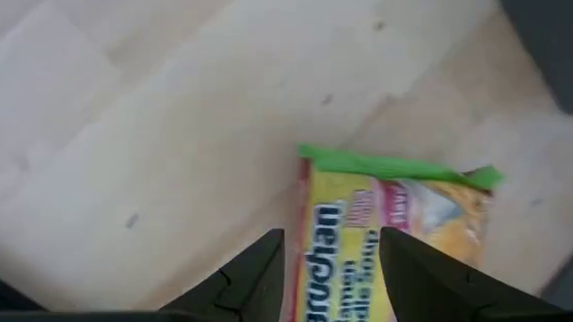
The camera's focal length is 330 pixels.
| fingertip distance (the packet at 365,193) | 49 millimeters. |
